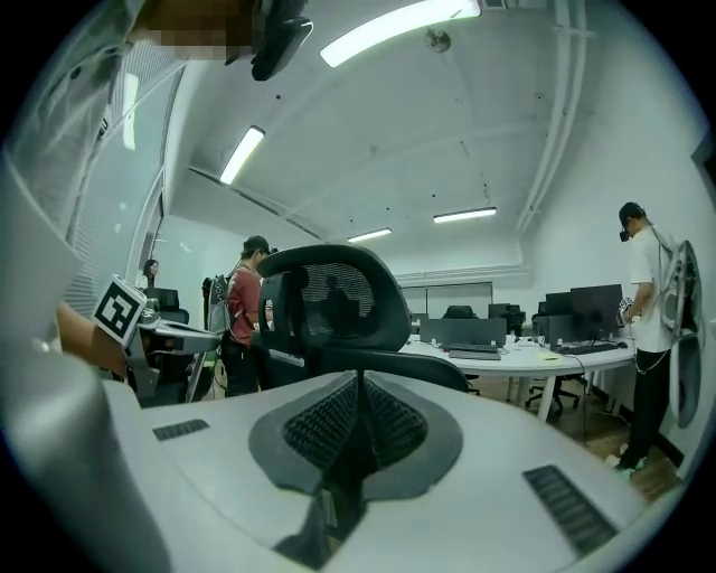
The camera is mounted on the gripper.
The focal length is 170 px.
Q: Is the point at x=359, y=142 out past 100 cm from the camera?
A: Yes
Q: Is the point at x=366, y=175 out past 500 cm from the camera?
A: No
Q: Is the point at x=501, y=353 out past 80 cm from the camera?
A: Yes
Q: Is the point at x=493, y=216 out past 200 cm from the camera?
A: Yes
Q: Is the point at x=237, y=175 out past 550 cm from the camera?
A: No
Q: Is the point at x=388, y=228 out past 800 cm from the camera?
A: No
